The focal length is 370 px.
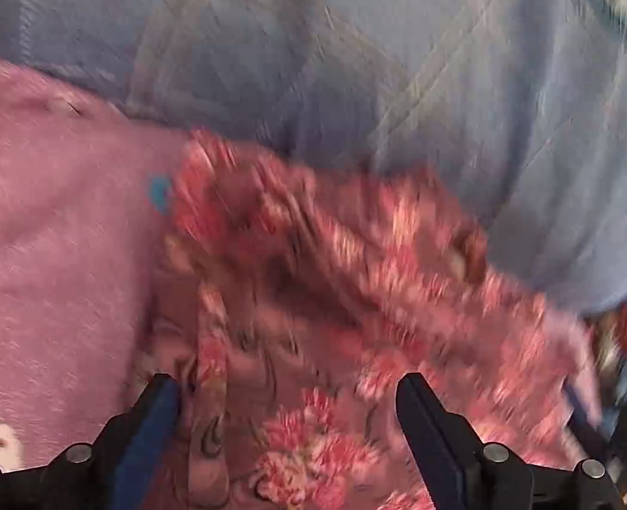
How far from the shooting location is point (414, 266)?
0.602 feet

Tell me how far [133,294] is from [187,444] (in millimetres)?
68

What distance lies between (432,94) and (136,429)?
0.789 feet

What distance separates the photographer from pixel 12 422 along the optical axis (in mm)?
90

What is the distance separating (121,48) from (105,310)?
0.146m

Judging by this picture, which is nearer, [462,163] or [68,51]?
[68,51]

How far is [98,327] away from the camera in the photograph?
122mm

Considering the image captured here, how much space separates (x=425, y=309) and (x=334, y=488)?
9.9 cm

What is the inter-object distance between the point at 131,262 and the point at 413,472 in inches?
5.89

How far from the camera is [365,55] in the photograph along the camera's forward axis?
0.193 m

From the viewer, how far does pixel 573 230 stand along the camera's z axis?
13.52 inches

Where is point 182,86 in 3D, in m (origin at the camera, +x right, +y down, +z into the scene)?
(-0.076, -0.102, 0.194)

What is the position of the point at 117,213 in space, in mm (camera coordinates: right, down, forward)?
(-84, -19, 143)

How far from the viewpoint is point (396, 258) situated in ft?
0.581

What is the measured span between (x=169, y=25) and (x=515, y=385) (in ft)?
0.980

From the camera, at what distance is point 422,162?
10.49 inches

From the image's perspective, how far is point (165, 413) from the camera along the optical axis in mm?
88

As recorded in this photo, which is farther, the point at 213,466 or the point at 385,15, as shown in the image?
the point at 385,15

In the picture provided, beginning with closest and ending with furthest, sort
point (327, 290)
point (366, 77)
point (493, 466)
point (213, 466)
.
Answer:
1. point (493, 466)
2. point (213, 466)
3. point (327, 290)
4. point (366, 77)

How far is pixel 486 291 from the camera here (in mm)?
226

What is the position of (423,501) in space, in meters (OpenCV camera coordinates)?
(0.051, 0.108, 0.132)

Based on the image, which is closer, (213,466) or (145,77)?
(213,466)

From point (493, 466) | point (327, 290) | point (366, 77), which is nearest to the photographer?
point (493, 466)
